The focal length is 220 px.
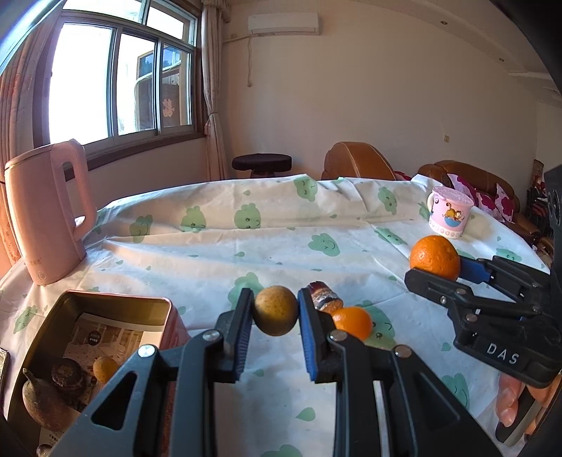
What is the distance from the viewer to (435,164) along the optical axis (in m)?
1.971

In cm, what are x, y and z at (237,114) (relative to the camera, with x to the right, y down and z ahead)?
(-43.9, -147.5, 217.0)

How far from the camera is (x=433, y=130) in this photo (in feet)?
6.070

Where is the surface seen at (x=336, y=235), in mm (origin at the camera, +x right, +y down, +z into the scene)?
(100, -8, 339)

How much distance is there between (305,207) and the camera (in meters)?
0.371

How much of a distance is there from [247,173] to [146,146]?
121.6cm

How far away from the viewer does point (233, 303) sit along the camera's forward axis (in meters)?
0.211

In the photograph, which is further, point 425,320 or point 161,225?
point 161,225

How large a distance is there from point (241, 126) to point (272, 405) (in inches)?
102.45

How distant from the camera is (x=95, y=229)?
0.306 m

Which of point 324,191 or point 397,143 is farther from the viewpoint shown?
point 397,143

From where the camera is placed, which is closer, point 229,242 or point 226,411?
point 226,411

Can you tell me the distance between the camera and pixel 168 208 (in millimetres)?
340

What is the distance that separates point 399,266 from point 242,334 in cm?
25.4

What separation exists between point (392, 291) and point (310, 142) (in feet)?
7.737

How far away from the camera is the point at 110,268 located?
0.812 feet

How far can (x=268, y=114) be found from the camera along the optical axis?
2.143 m

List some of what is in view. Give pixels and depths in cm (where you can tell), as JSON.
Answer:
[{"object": "tall pink plastic kettle", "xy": [46, 214]}, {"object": "dark brown wrapped roll", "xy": [323, 295], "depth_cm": 18.2}, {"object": "open pink metal tin", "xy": [105, 316], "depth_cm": 16.7}, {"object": "small orange mandarin", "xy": [352, 321], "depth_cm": 15.8}]
